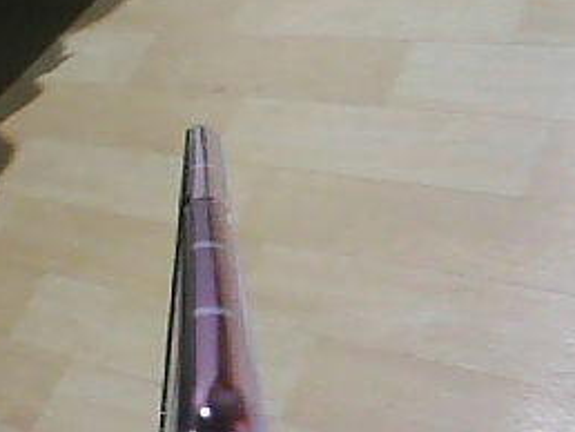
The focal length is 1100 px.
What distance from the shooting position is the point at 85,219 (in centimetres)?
171.0

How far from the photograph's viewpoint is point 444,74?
5.229 ft

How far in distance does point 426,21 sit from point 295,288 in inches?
18.68

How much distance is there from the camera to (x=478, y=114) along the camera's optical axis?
5.012 ft

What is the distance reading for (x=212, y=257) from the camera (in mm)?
142

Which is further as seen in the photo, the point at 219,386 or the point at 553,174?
the point at 553,174

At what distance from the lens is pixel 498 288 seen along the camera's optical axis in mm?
1350

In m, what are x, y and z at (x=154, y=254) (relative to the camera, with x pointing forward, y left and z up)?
(1.608, 0.194, -0.058)

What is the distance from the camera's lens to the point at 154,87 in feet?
6.02

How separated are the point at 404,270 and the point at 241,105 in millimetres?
447

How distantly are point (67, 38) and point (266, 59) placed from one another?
44.8 cm

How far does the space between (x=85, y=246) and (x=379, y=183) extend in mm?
468

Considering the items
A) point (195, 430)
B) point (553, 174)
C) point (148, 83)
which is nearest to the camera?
point (195, 430)

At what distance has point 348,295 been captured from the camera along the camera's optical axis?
4.691 feet

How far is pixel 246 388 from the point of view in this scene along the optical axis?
0.11 meters

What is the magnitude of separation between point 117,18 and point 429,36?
2.038 ft

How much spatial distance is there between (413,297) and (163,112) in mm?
602

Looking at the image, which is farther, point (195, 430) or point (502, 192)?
point (502, 192)

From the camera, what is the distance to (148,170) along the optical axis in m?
1.72

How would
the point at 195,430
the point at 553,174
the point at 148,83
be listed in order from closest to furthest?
1. the point at 195,430
2. the point at 553,174
3. the point at 148,83

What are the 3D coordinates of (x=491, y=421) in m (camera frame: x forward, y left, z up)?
(1.250, -0.229, -0.233)

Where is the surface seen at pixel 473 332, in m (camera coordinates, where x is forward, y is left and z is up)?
(1.326, -0.220, -0.141)
